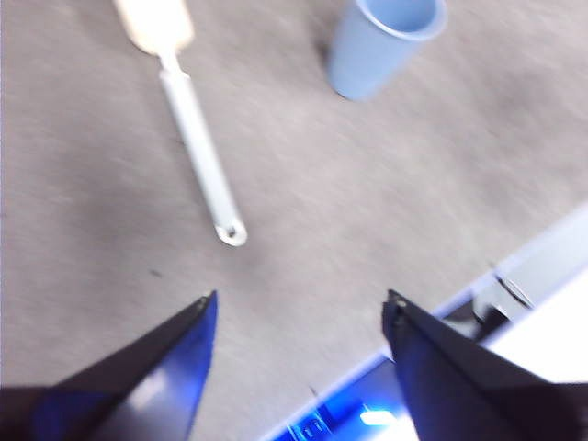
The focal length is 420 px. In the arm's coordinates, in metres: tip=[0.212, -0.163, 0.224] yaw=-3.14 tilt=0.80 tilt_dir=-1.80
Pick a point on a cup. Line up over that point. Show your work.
Cup: at (381, 41)
Spot straight below the gripper: (237, 364)
Error right in the picture ≈ 0.098 m
Error up in the picture ≈ 0.255 m
Picture right, in the arm's axes = (cos(yaw), sin(yaw)) = (cos(-3.14), sin(-3.14)) = (-1.000, -0.002)
Picture up, in the arm's axes = (-sin(yaw), cos(yaw)) = (0.002, -1.000)
Move = error right × picture right + error up × picture up = 0.098 × (-1.000, -0.002) + 0.255 × (0.002, -1.000) = (-0.097, -0.255) m
Target = tip + move = (0.212, -0.163) + (-0.097, -0.255) = (0.115, -0.418) m
Distance to move = √((-0.097)² + (-0.255)²) = 0.273 m
Lined up already (within 0.02 m)? 0.273 ≥ 0.02, so no
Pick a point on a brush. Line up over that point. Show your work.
Brush: at (195, 129)
Spot straight below the gripper: (237, 364)
Error right in the picture ≈ -0.051 m
Error up in the picture ≈ 0.190 m
Picture right, in the arm's axes = (cos(yaw), sin(yaw)) = (cos(-3.14), sin(-3.14)) = (-1.000, -0.002)
Picture up, in the arm's axes = (-sin(yaw), cos(yaw)) = (0.002, -1.000)
Move = error right × picture right + error up × picture up = -0.051 × (-1.000, -0.002) + 0.190 × (0.002, -1.000) = (0.051, -0.190) m
Target = tip + move = (0.212, -0.163) + (0.051, -0.190) = (0.263, -0.353) m
Distance to move = √(0.051² + (-0.190)²) = 0.197 m
Lined up already (within 0.02 m)? 0.197 ≥ 0.02, so no
